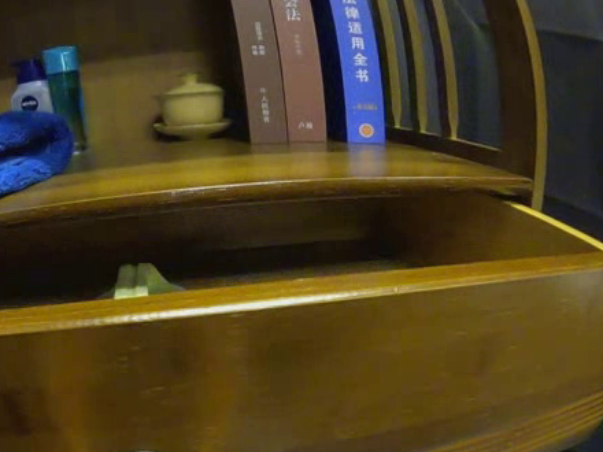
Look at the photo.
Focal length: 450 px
Distance, the spot at (418, 377) to the spot at (228, 337) in millimetres?
Answer:
About 68 millimeters
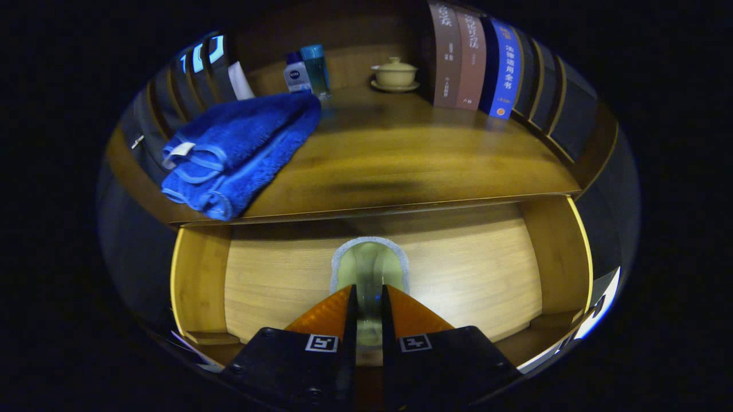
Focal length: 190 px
Distance, the spot at (383, 229) to the lidded cup at (394, 74) in millimetres?
Answer:
About 282 millimeters
